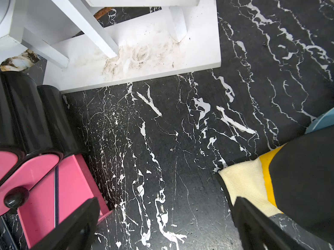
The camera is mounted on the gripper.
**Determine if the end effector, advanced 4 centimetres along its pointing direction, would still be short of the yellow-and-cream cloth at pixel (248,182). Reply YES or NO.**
YES.

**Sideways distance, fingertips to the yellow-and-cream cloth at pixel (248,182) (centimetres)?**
right 12.0

